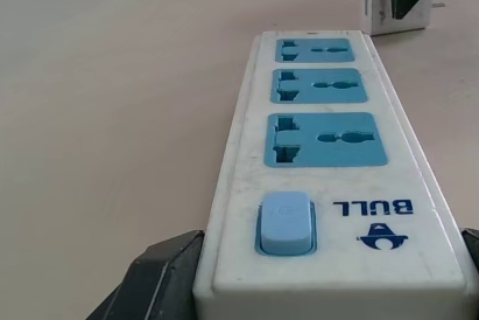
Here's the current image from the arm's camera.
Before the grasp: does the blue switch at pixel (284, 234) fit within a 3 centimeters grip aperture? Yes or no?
yes
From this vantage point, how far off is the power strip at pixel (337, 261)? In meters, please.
about 0.09 meters
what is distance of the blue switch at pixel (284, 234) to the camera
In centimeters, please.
about 9 centimeters
